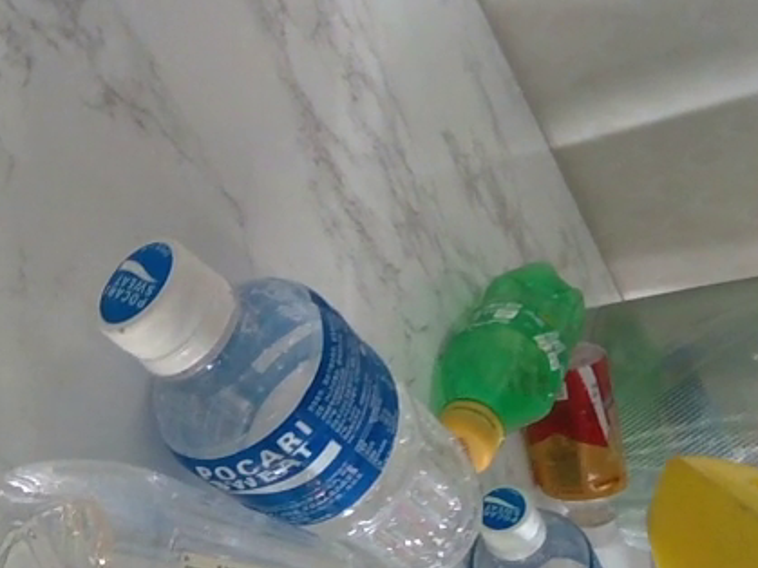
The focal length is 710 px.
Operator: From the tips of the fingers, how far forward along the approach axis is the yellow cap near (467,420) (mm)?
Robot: 186
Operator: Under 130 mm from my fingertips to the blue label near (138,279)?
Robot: yes
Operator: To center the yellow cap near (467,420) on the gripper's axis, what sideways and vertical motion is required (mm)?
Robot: right: 80 / down: 152
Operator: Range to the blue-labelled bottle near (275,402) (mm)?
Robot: 186
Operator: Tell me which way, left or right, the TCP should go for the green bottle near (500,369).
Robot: right
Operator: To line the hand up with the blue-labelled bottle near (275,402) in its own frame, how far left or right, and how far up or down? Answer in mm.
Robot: left: 5 / down: 49
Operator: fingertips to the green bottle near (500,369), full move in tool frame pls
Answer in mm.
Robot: right: 102 / down: 146 / forward: 217
